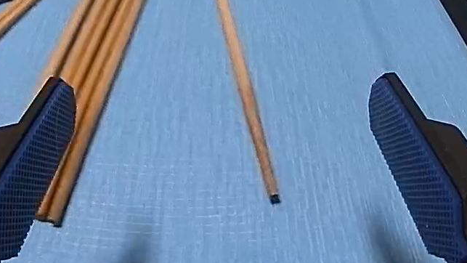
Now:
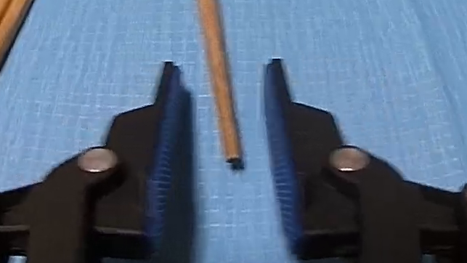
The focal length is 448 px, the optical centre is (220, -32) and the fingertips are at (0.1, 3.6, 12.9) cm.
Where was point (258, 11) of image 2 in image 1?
[283, 98]
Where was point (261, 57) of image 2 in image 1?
[288, 130]
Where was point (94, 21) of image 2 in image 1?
[161, 107]
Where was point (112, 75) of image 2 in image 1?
[181, 144]
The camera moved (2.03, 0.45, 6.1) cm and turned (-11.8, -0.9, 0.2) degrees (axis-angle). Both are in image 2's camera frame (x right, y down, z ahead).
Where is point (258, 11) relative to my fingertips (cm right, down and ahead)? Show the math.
In image 1: (283, 98)
Lens distortion: too large to triangulate
Depth by eye ~ 15.2 cm
Right of the camera = (x - centre x) * depth / focal length = (258 - 220) * 15.2 / 448 = 1.3 cm
Down from the camera = (y - centre y) * depth / focal length = (11 - (-32)) * 15.2 / 448 = 1.5 cm
Offset = (right, down, depth) - fingertips = (1.3, 1.5, 15.2) - (0.1, 3.6, 12.9) = (1.2, -2.1, 2.3) cm
If I closed now, would that point be between the fingertips? no
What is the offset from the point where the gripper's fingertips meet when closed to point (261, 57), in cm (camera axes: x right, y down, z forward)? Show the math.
In image 1: (288, 130)
Lens distortion: too large to triangulate
Depth by eye ~ 13.8 cm
Right of the camera = (x - centre x) * depth / focal length = (261 - 220) * 13.8 / 448 = 1.3 cm
Down from the camera = (y - centre y) * depth / focal length = (57 - (-32)) * 13.8 / 448 = 2.7 cm
Offset = (right, down, depth) - fingertips = (1.3, 2.7, 13.8) - (0.1, 3.6, 12.9) = (1.2, -0.9, 0.9) cm
If I closed now, would that point be between the fingertips? maybe
